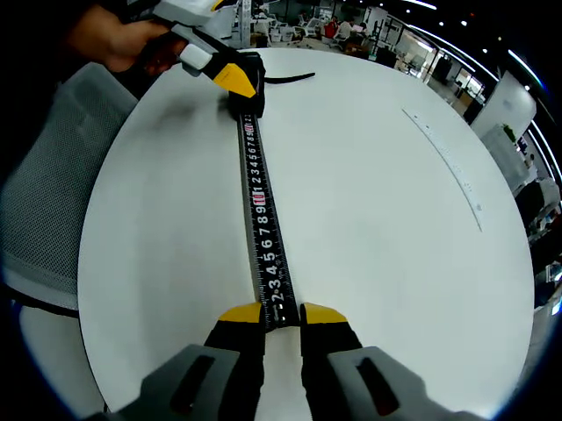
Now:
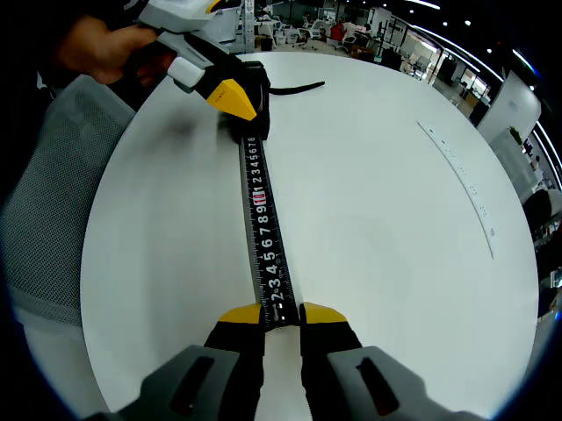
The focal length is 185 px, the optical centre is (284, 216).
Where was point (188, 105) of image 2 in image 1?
[189, 92]
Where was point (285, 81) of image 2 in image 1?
[280, 72]
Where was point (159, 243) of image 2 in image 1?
[159, 205]
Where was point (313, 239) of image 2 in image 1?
[302, 200]
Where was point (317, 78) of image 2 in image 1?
[309, 70]
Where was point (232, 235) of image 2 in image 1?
[228, 196]
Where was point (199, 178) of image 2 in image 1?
[200, 151]
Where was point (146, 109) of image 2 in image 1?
[148, 96]
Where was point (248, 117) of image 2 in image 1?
[249, 94]
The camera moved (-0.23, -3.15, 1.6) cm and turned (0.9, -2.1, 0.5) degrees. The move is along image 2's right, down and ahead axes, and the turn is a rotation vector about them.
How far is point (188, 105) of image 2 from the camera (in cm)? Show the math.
In image 1: (189, 92)
Lens distortion: too large to triangulate
Estimated depth ≈ 24.7 cm
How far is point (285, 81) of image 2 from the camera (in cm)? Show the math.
In image 1: (280, 72)
Lens distortion: too large to triangulate
Estimated depth ≈ 29.3 cm
